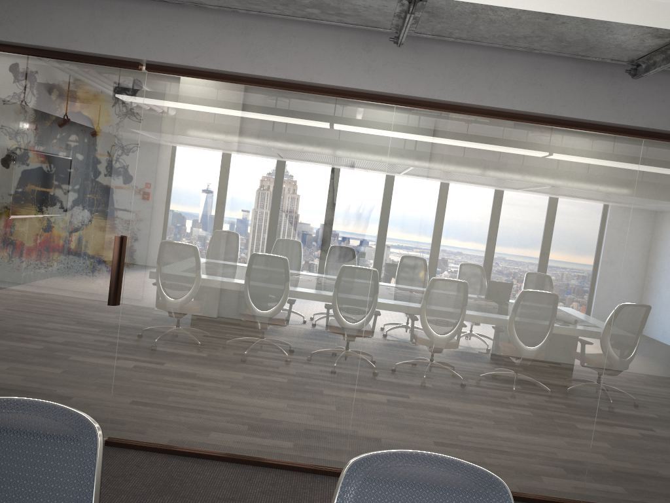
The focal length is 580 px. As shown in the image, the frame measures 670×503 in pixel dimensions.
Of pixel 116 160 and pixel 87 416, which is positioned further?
pixel 116 160

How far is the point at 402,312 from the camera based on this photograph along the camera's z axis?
3.69 m

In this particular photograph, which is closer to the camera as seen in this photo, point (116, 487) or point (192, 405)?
point (116, 487)

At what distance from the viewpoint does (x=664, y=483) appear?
3752 mm

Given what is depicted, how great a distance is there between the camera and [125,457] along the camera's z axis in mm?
3632

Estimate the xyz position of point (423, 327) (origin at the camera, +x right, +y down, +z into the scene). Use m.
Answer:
(0.56, 0.48, 3.69)

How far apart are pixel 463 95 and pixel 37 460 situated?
2953 millimetres

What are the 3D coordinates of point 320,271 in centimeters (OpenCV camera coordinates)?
(-9, 13, 367)

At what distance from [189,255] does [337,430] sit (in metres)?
1.47

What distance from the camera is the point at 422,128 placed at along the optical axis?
360cm

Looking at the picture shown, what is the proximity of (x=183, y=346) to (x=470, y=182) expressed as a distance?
6.87ft

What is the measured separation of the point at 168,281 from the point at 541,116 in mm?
2542

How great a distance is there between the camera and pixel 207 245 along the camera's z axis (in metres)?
3.67

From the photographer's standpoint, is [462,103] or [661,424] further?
[661,424]

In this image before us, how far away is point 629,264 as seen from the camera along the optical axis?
12.0 ft

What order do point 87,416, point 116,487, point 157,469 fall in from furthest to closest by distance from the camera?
point 157,469 → point 116,487 → point 87,416

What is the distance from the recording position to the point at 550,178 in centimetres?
362

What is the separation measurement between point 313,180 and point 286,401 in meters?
1.43

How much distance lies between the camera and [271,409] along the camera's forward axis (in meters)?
3.74

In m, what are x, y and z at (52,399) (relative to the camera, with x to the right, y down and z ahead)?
(-1.83, 0.96, 3.75)

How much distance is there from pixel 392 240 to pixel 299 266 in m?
0.60

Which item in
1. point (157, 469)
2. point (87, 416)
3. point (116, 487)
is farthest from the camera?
point (157, 469)

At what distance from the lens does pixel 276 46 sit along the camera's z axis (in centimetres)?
346
